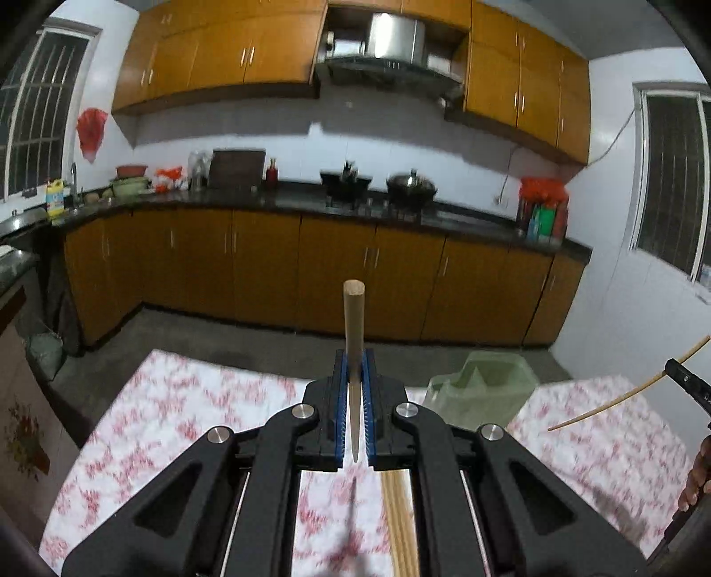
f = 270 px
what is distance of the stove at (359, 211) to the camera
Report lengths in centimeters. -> About 139.5 centimeters.
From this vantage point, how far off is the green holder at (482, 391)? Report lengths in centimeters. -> It's about 26.2 centimeters away.
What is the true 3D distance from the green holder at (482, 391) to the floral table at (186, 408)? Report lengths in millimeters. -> Roughly 399 millimeters.
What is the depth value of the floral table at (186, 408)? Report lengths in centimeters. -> Depth: 32.3 centimeters.
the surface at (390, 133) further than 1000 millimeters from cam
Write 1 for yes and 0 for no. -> 1
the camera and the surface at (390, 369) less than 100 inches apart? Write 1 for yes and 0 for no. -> 1
